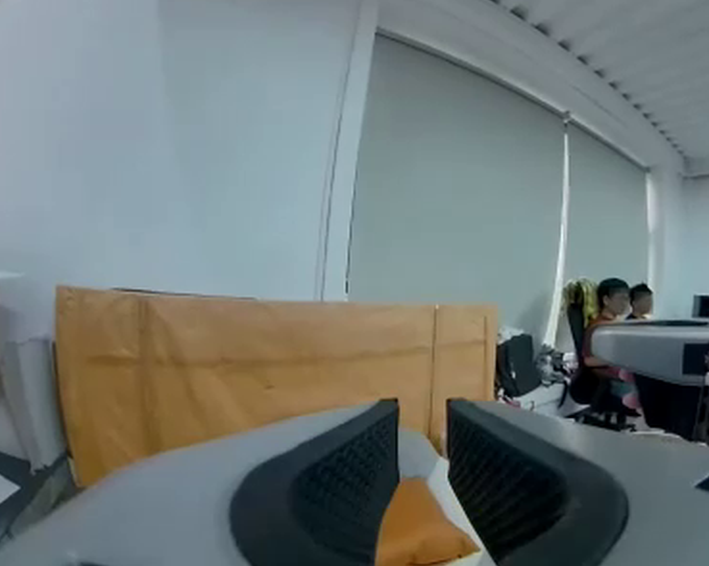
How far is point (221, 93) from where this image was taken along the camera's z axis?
1.024m

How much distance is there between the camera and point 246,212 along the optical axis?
1.114 m

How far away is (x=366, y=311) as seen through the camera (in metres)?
1.194

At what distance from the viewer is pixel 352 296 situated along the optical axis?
1421 mm

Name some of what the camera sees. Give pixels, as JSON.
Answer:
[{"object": "orange cushion", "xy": [421, 528]}]

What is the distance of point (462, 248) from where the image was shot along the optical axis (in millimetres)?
1549

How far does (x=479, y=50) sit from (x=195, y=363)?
7.100 feet

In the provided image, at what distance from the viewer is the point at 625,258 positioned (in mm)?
2037

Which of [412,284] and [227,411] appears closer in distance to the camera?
[227,411]

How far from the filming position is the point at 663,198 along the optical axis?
6.357 feet

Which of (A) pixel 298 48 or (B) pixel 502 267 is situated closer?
(A) pixel 298 48

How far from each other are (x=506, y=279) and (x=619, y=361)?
173.7 centimetres

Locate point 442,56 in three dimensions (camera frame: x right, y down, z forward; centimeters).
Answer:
(46.8, -135.5, 137.1)

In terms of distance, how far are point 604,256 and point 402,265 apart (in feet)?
6.467

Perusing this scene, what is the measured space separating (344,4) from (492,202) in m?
1.374

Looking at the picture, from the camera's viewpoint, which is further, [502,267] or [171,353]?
[502,267]

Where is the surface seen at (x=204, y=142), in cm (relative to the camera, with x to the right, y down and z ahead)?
(-60.5, -52.7, 103.8)

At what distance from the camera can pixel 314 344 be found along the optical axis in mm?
1147
